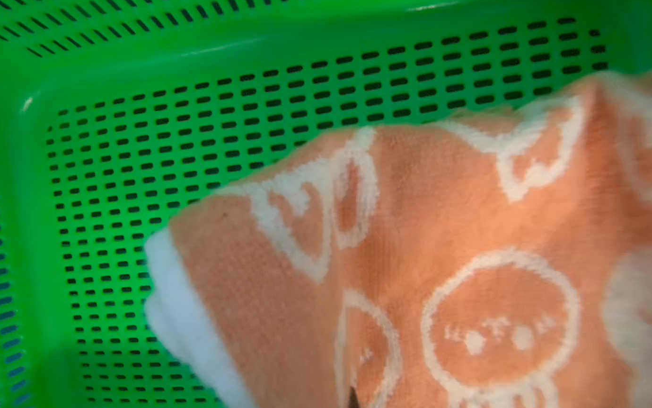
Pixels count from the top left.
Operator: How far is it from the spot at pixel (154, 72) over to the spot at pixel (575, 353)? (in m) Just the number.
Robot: 0.219
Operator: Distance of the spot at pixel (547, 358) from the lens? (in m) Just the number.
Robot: 0.104
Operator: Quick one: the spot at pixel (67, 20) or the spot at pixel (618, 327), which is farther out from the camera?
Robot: spot at pixel (67, 20)
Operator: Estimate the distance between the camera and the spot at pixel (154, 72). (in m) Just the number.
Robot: 0.173
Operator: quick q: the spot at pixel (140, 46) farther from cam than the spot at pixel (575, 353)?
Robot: Yes.
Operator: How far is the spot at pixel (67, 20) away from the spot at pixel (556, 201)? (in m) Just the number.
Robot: 0.215
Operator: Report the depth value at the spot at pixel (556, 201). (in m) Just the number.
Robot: 0.100
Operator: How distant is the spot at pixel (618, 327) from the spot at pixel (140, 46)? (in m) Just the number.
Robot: 0.230
